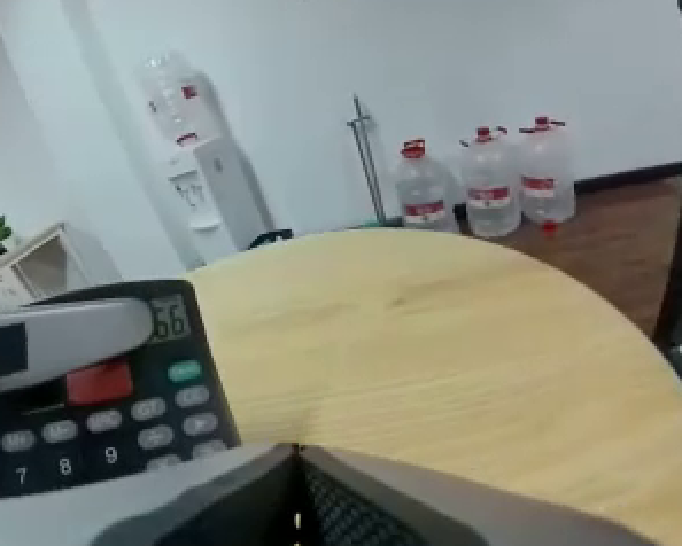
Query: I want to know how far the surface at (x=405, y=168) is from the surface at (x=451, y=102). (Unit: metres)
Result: 0.40m
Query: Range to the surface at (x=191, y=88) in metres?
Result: 1.40m
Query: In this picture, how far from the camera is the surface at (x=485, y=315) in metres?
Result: 0.24m
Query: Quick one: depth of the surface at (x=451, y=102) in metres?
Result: 1.56m
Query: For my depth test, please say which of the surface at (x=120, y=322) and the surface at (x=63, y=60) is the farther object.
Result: the surface at (x=63, y=60)
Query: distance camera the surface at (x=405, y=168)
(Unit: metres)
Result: 1.60m
